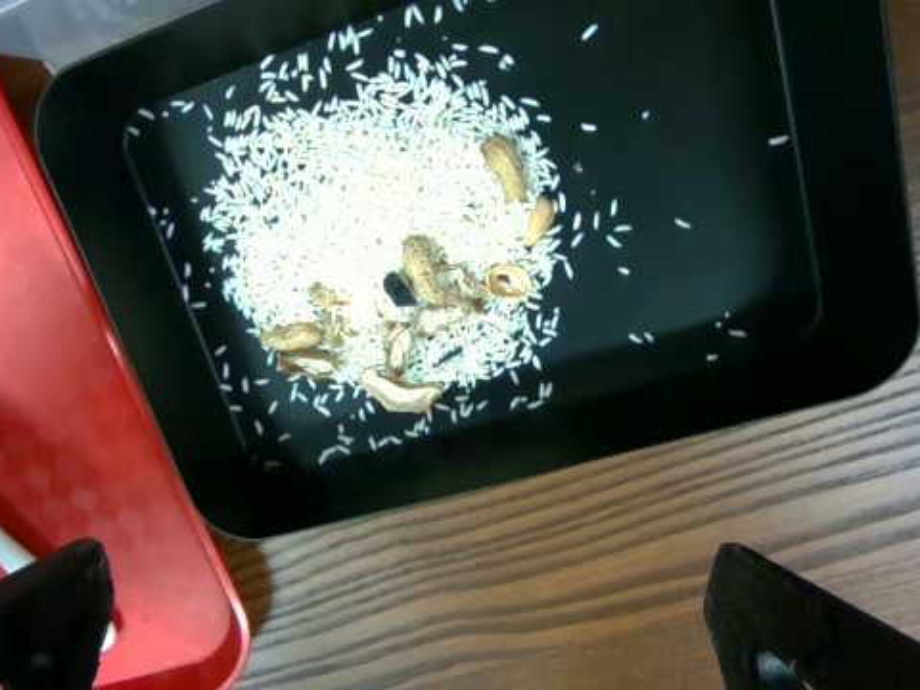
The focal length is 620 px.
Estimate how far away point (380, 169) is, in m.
0.241
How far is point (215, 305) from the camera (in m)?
0.264
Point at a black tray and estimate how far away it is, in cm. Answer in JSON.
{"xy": [786, 269], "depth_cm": 23.8}
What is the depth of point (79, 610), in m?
0.086
